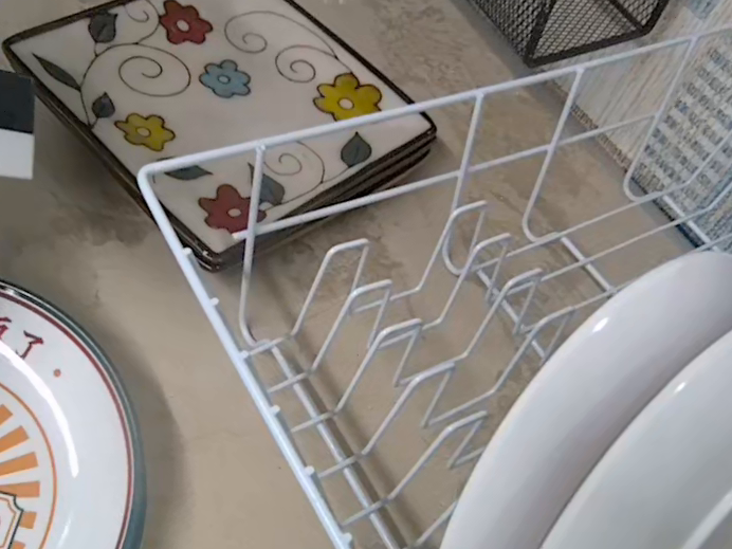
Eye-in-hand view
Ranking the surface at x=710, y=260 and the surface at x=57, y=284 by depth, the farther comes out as the surface at x=57, y=284.
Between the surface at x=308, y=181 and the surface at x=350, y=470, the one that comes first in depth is the surface at x=350, y=470.
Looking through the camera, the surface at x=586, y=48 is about 56.0cm away.
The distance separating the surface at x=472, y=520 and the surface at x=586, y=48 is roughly 41.8cm.
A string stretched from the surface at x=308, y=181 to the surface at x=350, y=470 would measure 17.6cm.
